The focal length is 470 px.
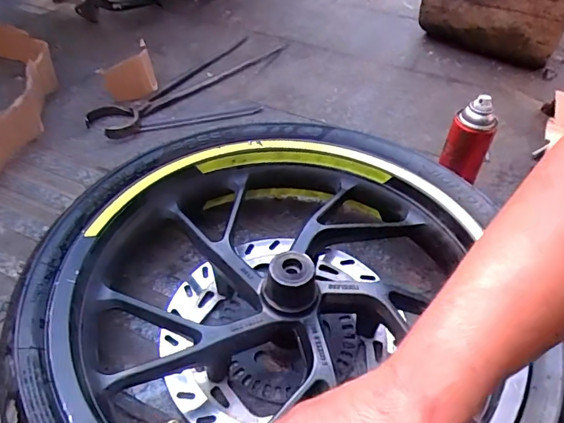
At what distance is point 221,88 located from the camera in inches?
38.90

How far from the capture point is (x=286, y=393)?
49.9cm

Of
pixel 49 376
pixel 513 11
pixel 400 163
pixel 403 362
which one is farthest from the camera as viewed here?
pixel 513 11

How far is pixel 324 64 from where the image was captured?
110.0 centimetres

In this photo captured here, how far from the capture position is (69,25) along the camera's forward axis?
1172 millimetres

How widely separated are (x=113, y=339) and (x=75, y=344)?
125mm

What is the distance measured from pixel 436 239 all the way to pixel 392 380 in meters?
0.35

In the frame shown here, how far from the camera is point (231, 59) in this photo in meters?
1.10

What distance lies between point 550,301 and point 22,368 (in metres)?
0.39

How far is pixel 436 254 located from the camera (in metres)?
0.57

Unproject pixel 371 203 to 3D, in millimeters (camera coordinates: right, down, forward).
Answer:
(123, -11, 639)

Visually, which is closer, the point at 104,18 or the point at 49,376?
the point at 49,376

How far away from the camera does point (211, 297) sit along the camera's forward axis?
22.89 inches

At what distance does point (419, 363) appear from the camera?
247 mm

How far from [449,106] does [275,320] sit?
695mm

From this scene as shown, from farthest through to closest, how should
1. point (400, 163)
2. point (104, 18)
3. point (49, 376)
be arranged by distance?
point (104, 18), point (400, 163), point (49, 376)

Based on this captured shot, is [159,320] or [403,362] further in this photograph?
[159,320]

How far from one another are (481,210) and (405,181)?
3.95 inches

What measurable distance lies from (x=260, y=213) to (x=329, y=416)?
461 millimetres

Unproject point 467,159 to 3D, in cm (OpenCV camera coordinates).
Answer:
(26.3, -7.3, 66.4)

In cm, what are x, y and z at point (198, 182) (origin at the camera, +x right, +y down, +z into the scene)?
(-11.0, -3.8, 61.3)

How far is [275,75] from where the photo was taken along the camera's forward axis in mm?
1042

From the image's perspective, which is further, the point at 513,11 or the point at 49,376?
the point at 513,11
